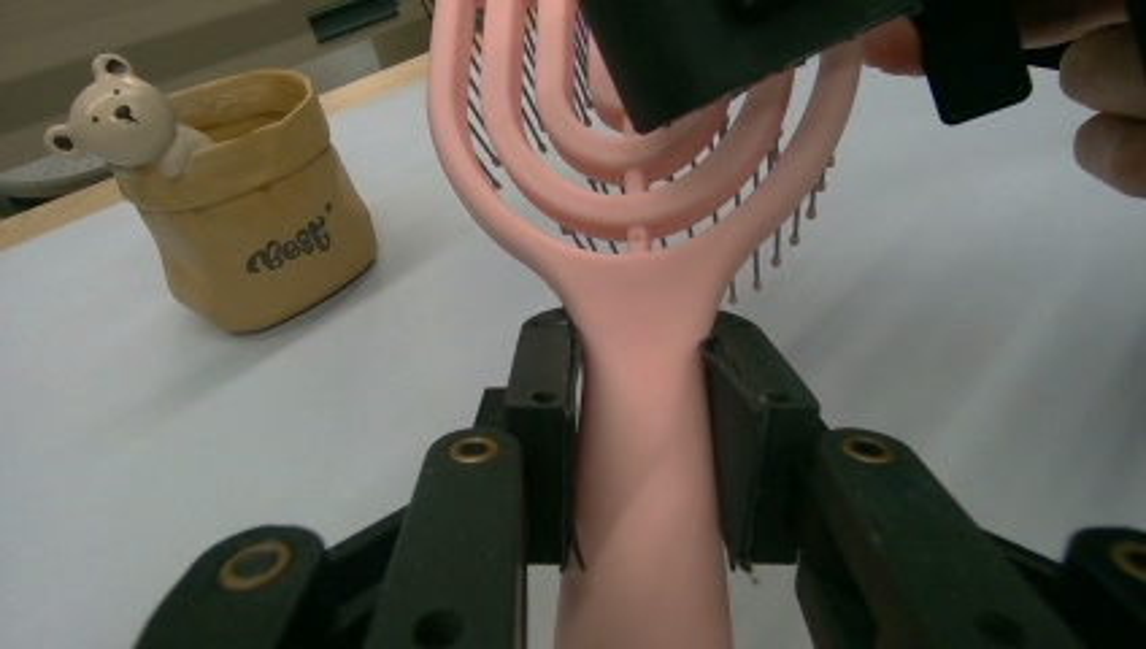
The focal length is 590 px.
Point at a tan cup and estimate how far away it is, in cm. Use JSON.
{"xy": [260, 225], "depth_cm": 21.6}
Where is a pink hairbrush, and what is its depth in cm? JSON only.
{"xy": [693, 193], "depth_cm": 8.1}
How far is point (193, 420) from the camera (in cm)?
21.5
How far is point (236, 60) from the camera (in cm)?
127.5
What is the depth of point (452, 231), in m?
0.28
